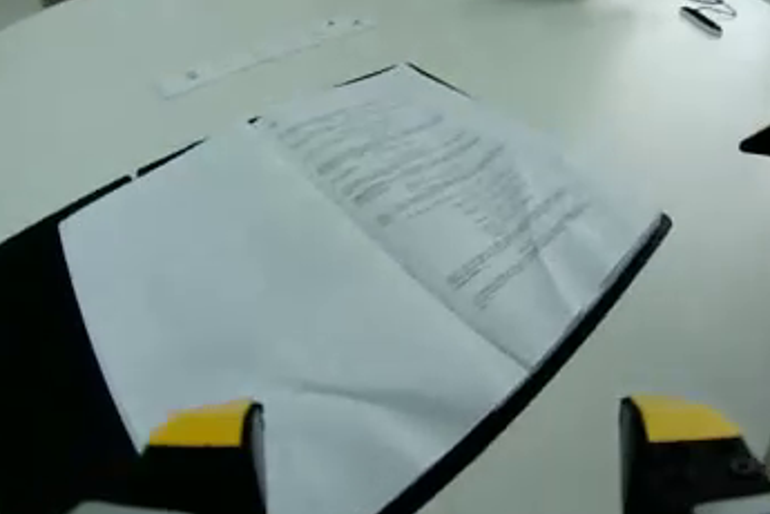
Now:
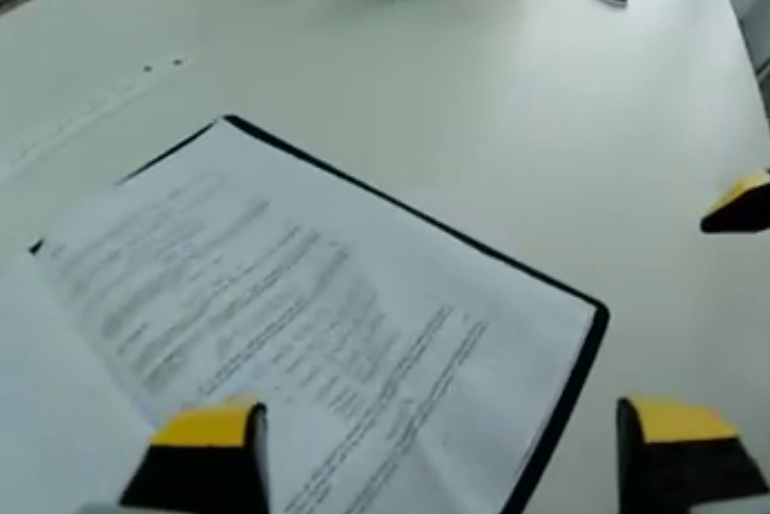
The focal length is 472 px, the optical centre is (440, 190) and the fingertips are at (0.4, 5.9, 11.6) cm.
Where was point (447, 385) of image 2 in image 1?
[560, 230]
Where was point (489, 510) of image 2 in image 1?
[582, 302]
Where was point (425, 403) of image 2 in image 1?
[545, 236]
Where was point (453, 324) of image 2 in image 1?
[567, 199]
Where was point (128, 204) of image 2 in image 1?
[333, 104]
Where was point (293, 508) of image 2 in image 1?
[450, 280]
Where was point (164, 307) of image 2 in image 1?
[368, 160]
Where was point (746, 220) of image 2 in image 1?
out of view
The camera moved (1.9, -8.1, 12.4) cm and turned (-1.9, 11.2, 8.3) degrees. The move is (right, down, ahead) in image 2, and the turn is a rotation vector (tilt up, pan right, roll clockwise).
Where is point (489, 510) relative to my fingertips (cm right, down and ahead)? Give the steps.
Same point in image 1: (582, 302)
Lens distortion: too large to triangulate
Estimated depth ≈ 16.0 cm
Right of the camera ≈ 2.0 cm
Down from the camera ≈ 13.1 cm
Offset = (right, down, depth) − fingertips = (2.0, 13.1, 16.0) − (0.4, 5.9, 11.6) = (1.6, 7.2, 4.4) cm
Between the fingers? no
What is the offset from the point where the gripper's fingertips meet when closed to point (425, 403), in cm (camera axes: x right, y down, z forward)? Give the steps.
Same point in image 1: (545, 236)
Lens distortion: too large to triangulate
Estimated depth ≈ 19.5 cm
Right of the camera ≈ -0.7 cm
Down from the camera ≈ 9.5 cm
Offset = (right, down, depth) − fingertips = (-0.7, 9.5, 19.5) − (0.4, 5.9, 11.6) = (-1.1, 3.6, 7.9) cm
Between the fingers? no
